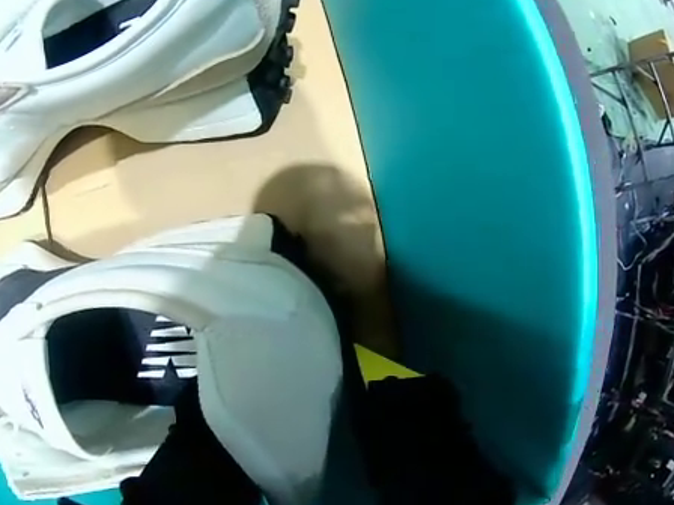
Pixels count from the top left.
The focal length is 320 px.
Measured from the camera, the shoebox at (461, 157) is 8.7 centimetres away.
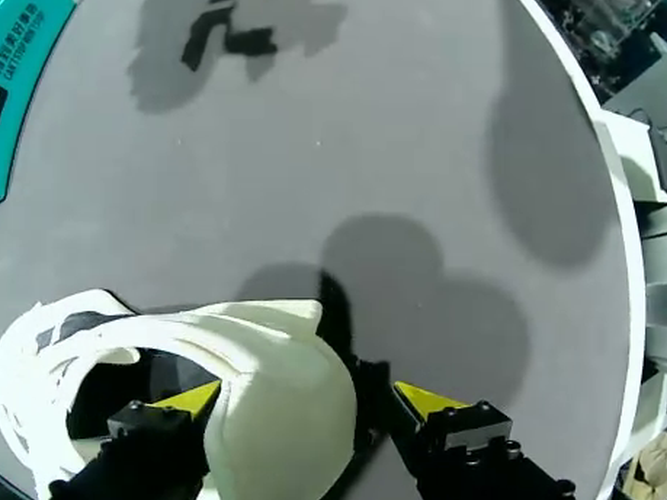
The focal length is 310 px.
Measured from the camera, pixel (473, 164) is 18.6 centimetres away.
